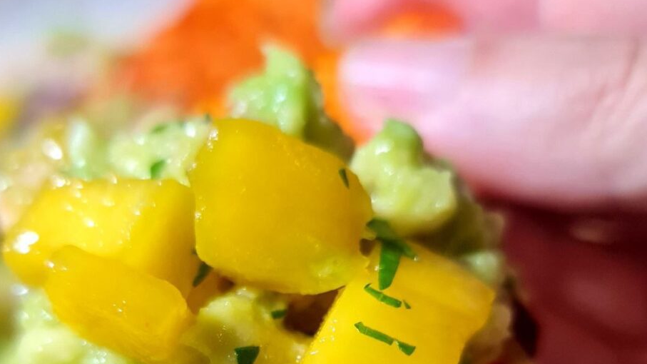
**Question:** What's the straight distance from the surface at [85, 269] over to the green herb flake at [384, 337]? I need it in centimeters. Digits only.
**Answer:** 2.9

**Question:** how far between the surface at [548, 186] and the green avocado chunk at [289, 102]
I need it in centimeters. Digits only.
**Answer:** 6.7

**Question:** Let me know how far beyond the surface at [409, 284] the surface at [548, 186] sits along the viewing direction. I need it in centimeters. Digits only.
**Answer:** 6.5

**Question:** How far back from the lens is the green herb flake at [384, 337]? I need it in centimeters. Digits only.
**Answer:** 11.9

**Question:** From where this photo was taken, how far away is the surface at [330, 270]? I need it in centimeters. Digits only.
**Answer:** 12.3

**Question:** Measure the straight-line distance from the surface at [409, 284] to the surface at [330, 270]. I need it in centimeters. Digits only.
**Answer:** 0.8

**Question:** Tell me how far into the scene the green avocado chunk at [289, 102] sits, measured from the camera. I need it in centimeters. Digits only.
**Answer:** 13.5

